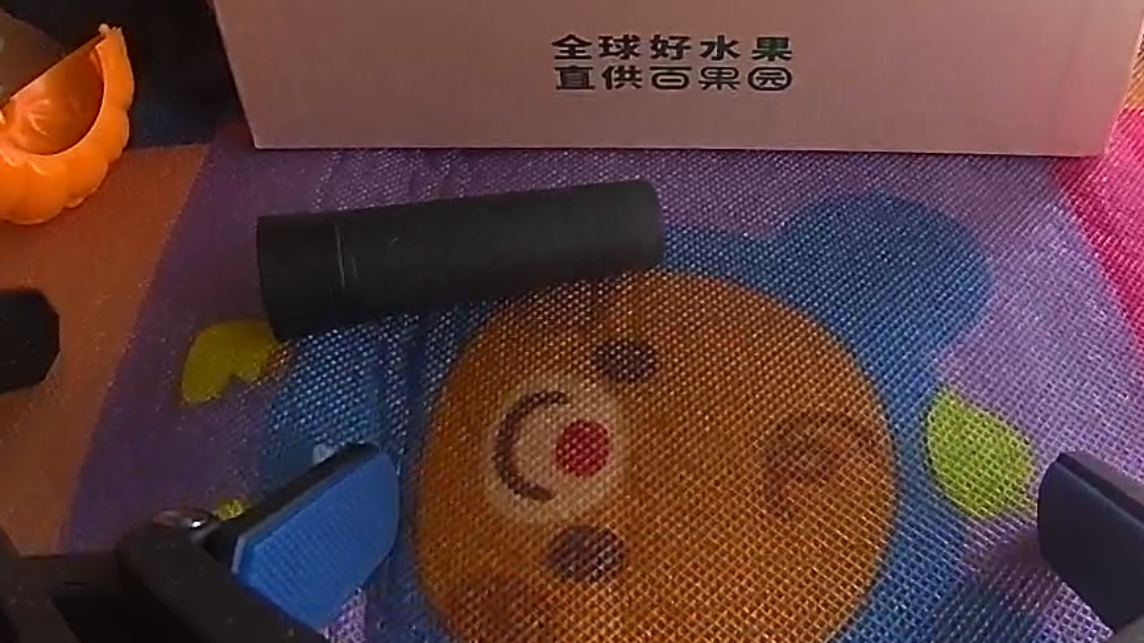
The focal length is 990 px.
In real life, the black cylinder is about 75 mm long.
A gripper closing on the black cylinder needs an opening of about 19 mm.
